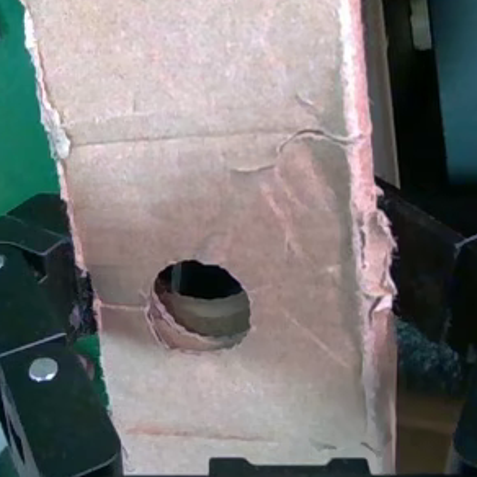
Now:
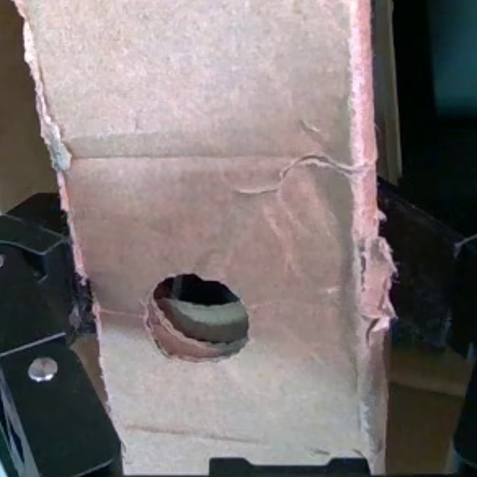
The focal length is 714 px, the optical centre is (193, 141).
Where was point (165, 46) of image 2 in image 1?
moved
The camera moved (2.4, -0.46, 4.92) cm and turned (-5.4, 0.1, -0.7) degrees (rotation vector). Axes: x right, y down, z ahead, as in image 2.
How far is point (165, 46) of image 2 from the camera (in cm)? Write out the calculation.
Same point in image 1: it moved, so can't triangulate
Depth by eye ~ 11.4 cm
